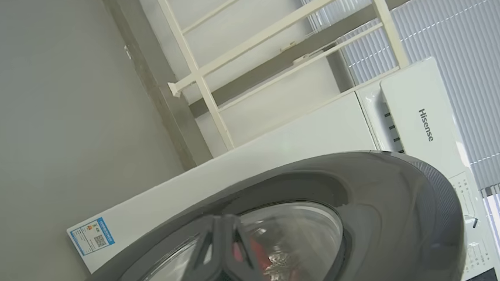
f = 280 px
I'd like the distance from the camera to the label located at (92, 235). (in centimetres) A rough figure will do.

63 centimetres

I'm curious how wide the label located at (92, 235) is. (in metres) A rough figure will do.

0.06 metres

